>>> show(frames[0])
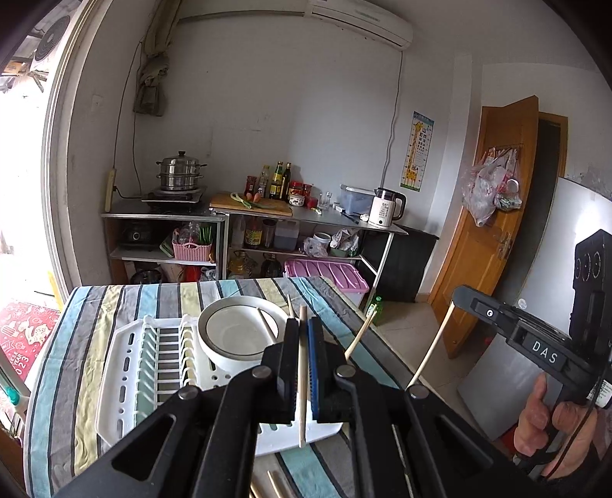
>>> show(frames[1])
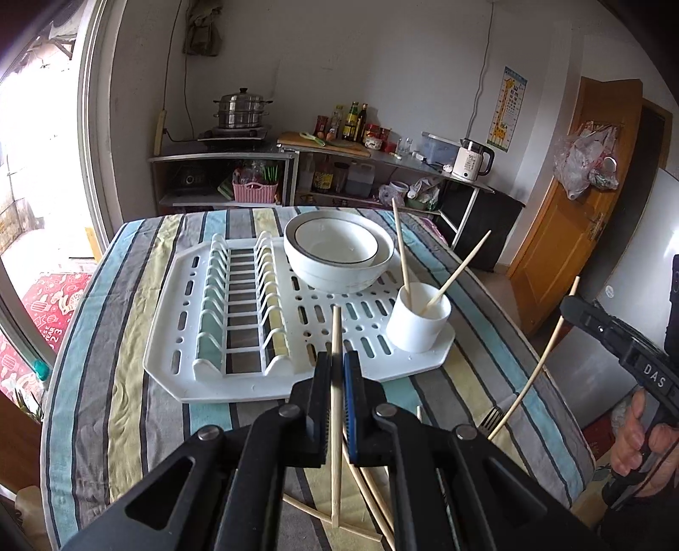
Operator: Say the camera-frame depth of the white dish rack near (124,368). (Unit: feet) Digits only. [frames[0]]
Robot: 0.9
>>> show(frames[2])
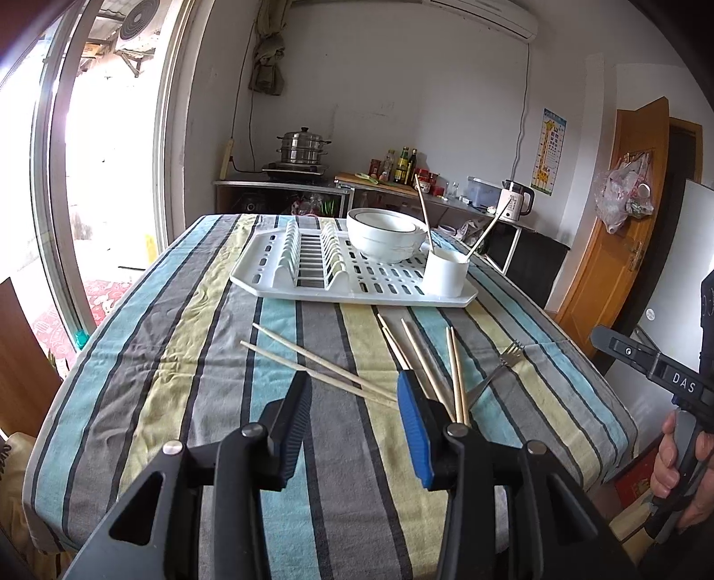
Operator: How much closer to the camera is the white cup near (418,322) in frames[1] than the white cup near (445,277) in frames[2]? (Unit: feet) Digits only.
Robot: 0.4
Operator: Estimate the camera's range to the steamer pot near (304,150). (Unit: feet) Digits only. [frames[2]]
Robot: 4.3
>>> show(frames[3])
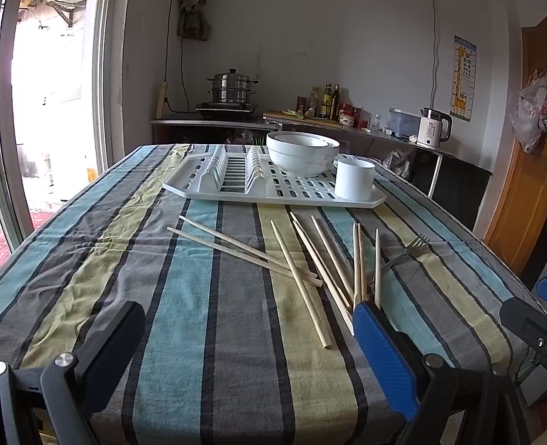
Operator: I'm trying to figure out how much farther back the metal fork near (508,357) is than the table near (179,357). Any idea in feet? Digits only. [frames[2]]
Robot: 0.3
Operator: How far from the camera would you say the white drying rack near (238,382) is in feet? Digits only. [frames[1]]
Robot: 0.8
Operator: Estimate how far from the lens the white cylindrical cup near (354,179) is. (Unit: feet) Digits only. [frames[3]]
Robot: 1.4
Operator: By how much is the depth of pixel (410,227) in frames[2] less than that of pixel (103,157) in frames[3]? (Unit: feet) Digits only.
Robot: 2.1
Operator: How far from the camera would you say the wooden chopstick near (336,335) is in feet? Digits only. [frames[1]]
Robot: 0.5
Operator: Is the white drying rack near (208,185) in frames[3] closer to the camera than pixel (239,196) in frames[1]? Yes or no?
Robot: yes
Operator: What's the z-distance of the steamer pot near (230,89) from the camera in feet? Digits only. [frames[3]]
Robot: 4.7
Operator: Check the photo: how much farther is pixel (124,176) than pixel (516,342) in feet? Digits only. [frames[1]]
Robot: 1.3
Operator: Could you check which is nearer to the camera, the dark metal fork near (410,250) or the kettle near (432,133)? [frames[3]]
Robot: dark metal fork
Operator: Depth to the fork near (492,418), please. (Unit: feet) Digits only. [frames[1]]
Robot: 0.9
